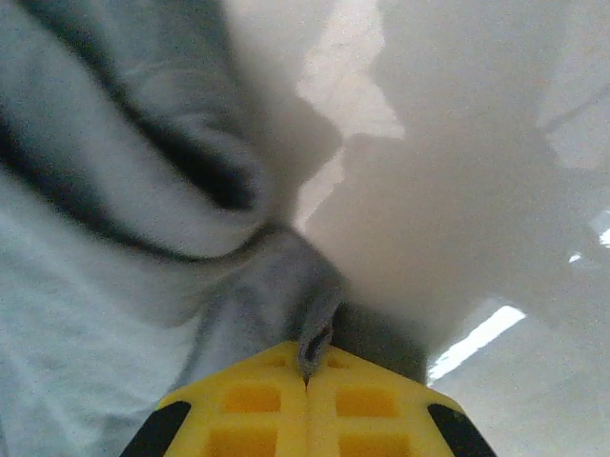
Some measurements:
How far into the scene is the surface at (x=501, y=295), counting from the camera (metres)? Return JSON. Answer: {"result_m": 0.077}
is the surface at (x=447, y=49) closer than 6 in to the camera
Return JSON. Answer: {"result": true}
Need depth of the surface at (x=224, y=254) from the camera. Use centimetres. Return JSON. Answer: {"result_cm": 7.6}
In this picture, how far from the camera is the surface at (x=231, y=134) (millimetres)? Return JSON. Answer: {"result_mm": 69}
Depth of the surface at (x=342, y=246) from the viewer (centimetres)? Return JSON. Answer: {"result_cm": 8.5}
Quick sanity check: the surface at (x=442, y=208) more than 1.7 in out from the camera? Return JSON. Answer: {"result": true}
